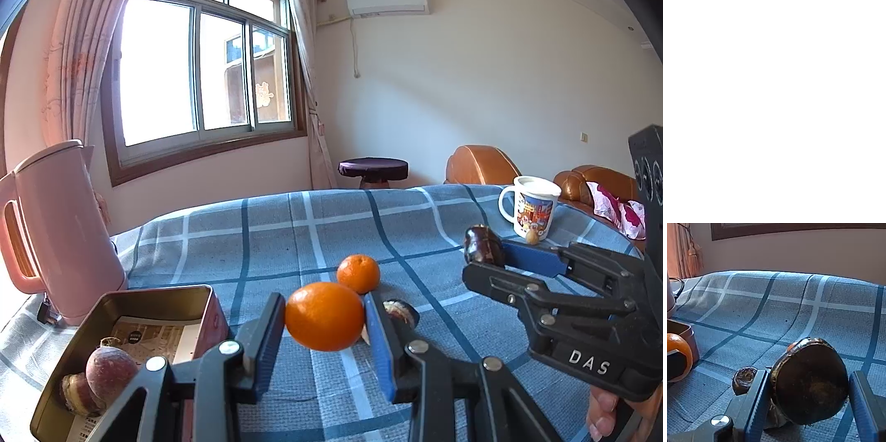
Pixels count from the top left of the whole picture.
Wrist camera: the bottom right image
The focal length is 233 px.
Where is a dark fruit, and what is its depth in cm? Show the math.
Location: (810, 381)
Edge pixels: (780, 412), (839, 354)
Apparent size = sqrt((839 - 780)^2 + (412 - 354)^2) = 83 px
True size ≈ 4.2 cm
Depth = focal length * true size / apparent size = 233 * 4.2 / 83 = 11.8 cm
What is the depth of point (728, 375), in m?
0.268
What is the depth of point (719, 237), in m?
1.132
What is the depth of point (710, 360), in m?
0.296
